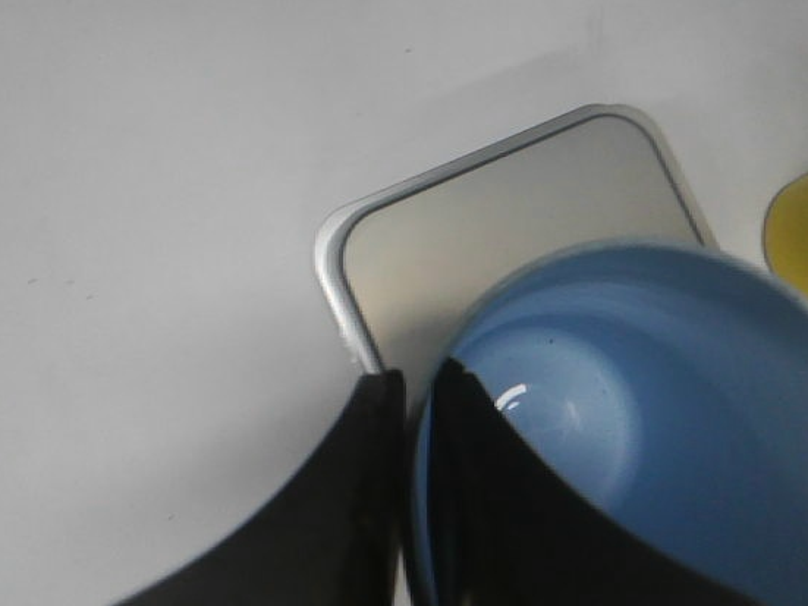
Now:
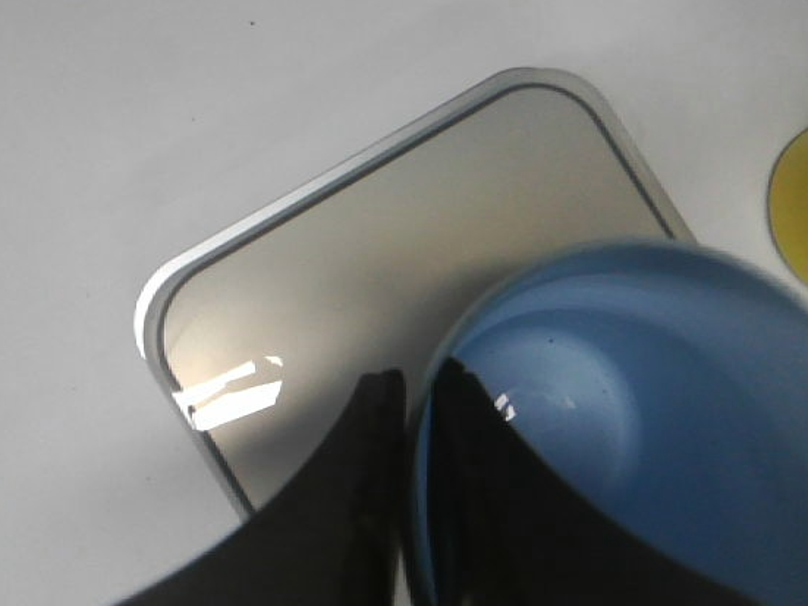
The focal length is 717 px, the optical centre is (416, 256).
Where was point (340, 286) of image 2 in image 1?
[465, 239]
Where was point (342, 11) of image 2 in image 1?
[468, 49]
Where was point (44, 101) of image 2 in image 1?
[251, 86]
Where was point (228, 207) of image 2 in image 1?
[373, 179]
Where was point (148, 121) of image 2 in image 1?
[323, 109]
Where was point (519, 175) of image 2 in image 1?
[597, 178]
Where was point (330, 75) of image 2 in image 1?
[456, 94]
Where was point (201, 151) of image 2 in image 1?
[358, 137]
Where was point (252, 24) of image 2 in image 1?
[403, 50]
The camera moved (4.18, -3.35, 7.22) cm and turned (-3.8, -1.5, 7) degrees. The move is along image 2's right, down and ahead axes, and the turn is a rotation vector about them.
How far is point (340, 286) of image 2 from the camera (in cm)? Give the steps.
Same point in image 1: (465, 239)
Lens distortion: small
Corrected for the turn = (465, 239) rotated by (3.8, 1.5, -7) degrees = (479, 184)
Disparity in x = 479 - 340 = 139 px
Pixels from centre = 479 - 416 = 63 px
Depth = (focal length * move right - pixels from centre * move ahead) / disparity = (717 * 4.18 - 63 * 7.22) / 139 = (2997.06 - 454.86) / 139 = 2542.2 / 139 = 18.3 cm
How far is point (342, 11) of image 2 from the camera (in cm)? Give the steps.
Same point in image 1: (468, 49)
Lens distortion: small
Corrected for the turn = (468, 49) rotated by (3.8, 1.5, -7) degrees = (459, -10)
Disparity in x = 459 - 342 = 117 px
Pixels from centre = 459 - 416 = 43 px
Depth = (focal length * move right - pixels from centre * move ahead) / disparity = (717 * 4.18 - 43 * 7.22) / 117 = (2997.06 - 310.46) / 117 = 2686.6 / 117 = 23.0 cm
